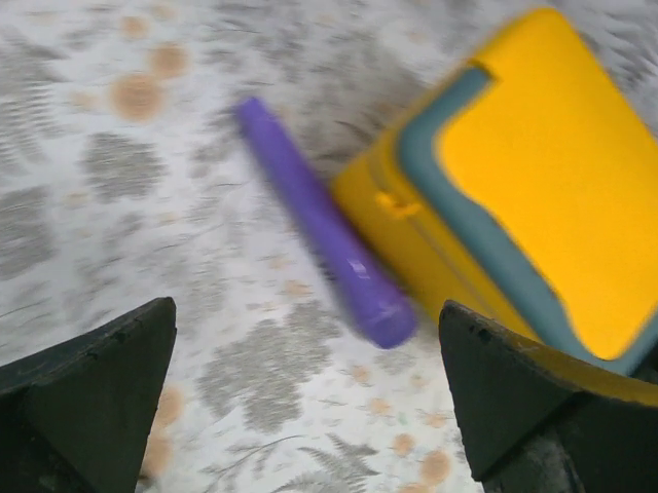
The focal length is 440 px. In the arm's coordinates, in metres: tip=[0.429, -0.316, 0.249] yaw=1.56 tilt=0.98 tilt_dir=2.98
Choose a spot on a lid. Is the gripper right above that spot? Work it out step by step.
Lid: pixel (536, 163)
Going straight down, the gripper lands at: (247, 296)
Error right in the picture ≈ 0.154 m
Error up in the picture ≈ 0.080 m
Picture right, in the arm's axes = (cos(yaw), sin(yaw)) = (cos(1.56), sin(1.56)) = (0.011, 1.000)
Picture up, in the arm's axes = (-sin(yaw), cos(yaw)) = (-1.000, 0.011)
Move = error right · picture right + error up · picture up = 0.154 · (0.011, 1.000) + 0.080 · (-1.000, 0.011) = (-0.078, 0.155) m
Goal = tip + move = (0.429, -0.316) + (-0.078, 0.155) = (0.351, -0.161) m
Length of the move = √((-0.078)² + 0.155²) = 0.174 m
Lined up (within 0.02 m)? 0.174 ≥ 0.02, so no
